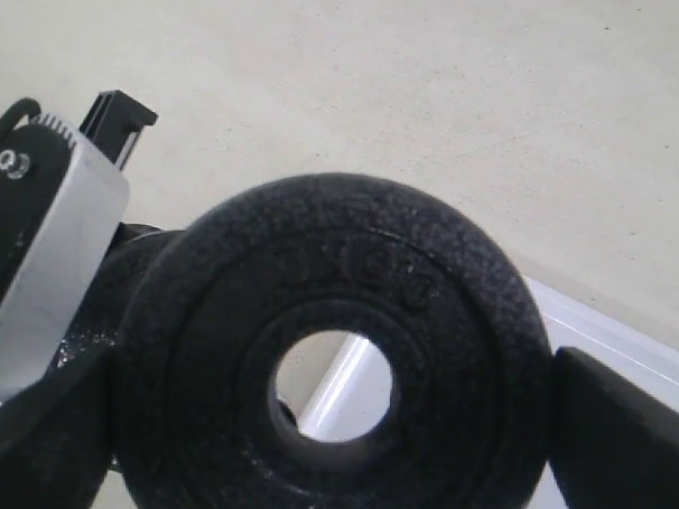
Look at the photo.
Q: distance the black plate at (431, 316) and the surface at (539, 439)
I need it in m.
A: About 0.031 metres, straight-line.
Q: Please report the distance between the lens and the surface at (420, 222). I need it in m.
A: I'd estimate 0.095 metres.
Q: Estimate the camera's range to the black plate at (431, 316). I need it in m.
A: Close to 0.100 metres.
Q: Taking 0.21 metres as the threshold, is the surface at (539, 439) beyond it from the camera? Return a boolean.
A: False
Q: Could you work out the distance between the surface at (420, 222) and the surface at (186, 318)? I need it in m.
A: ~0.044 metres
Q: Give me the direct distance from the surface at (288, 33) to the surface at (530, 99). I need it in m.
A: Close to 0.224 metres.
